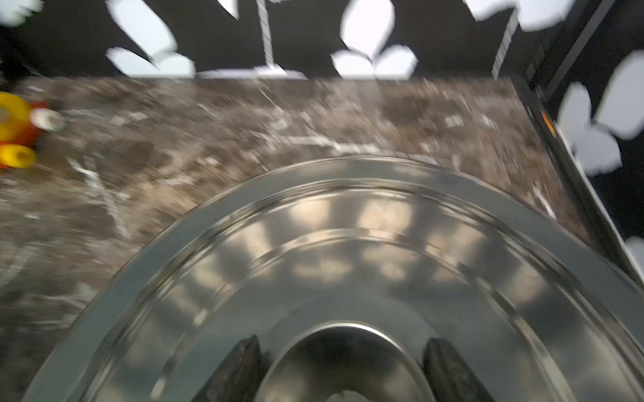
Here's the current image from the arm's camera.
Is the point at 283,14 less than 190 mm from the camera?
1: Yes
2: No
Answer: 2
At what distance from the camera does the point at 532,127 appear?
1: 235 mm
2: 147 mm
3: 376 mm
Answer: 3
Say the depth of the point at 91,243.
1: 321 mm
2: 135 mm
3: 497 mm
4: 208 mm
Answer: 1
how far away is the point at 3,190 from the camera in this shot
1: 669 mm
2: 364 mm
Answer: 2
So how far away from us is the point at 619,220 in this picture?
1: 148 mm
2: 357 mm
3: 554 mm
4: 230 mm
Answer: 2
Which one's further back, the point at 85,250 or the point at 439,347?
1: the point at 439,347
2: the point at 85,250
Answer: 2
